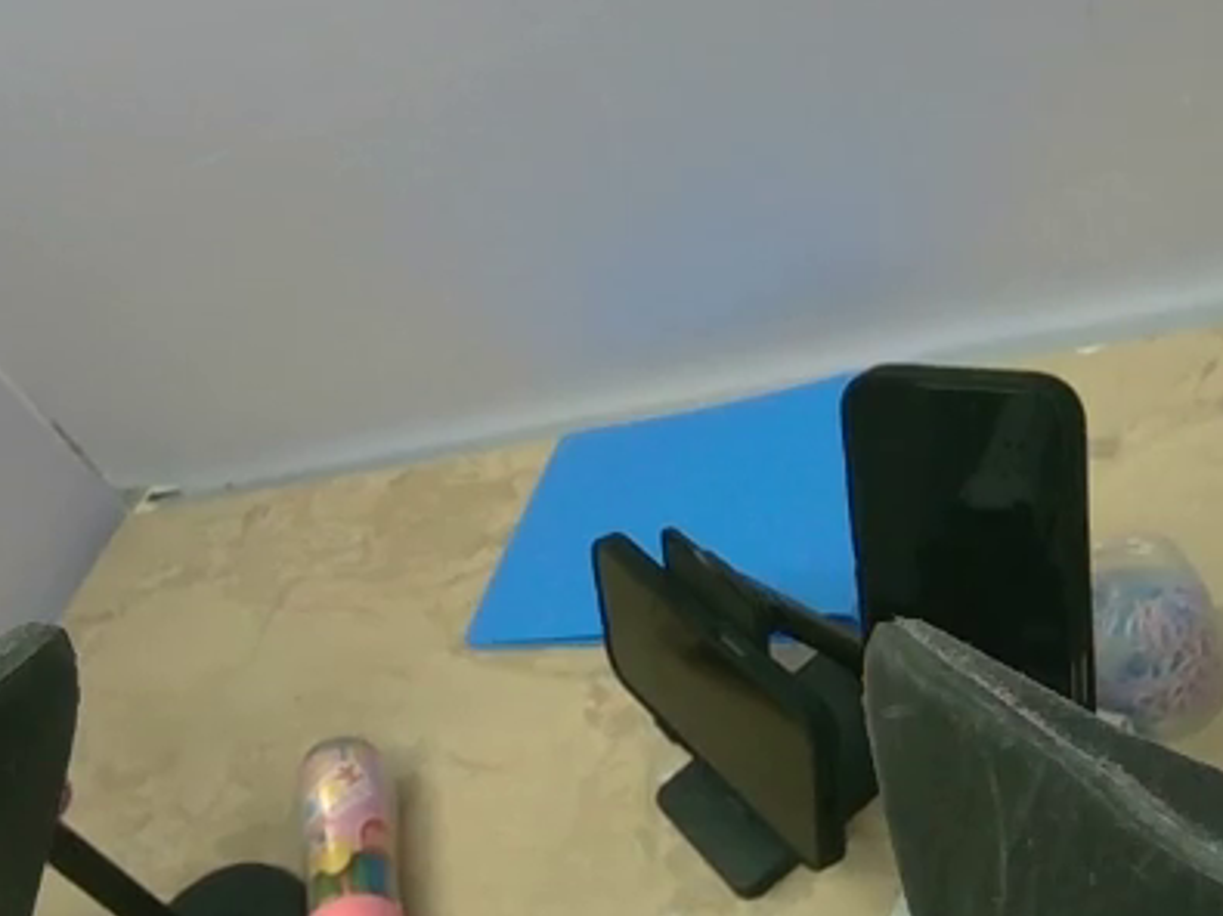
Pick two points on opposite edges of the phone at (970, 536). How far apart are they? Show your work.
Real size ~ 7.4 cm
Endpoints: (853, 541), (1088, 533)
Apparent size = sqrt((1088 - 853)**2 + (541 - 533)**2) = 235 px
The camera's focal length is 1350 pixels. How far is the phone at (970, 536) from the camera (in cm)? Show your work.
Depth = focal length * real size / apparent size = 1350 * 7.4 / 235 = 42.5 cm
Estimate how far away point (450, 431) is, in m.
0.878
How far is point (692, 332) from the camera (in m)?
0.757
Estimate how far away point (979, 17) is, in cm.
57.3
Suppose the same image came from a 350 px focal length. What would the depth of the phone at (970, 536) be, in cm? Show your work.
Depth = focal length * real size / apparent size = 350 * 7.4 / 235 = 11.0 cm
